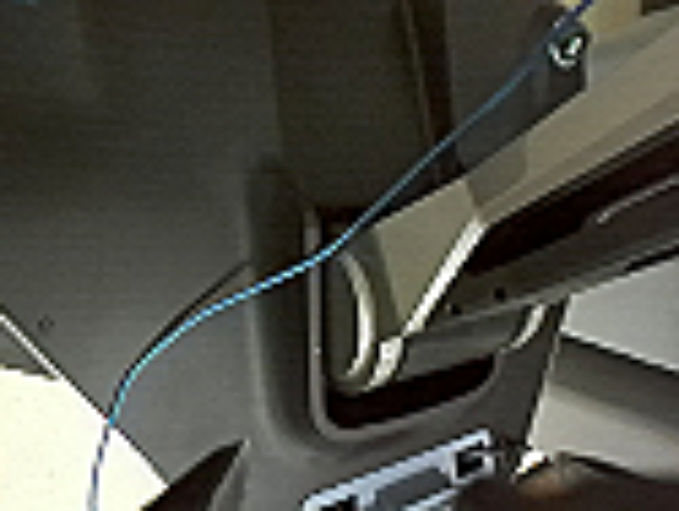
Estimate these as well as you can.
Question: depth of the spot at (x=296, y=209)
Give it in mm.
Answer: 374 mm

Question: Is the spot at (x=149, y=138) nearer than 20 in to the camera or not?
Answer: yes

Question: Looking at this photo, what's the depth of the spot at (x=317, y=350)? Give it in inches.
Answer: 14.0 in

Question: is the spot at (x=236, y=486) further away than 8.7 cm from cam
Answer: yes

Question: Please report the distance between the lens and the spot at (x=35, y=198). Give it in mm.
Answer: 310 mm

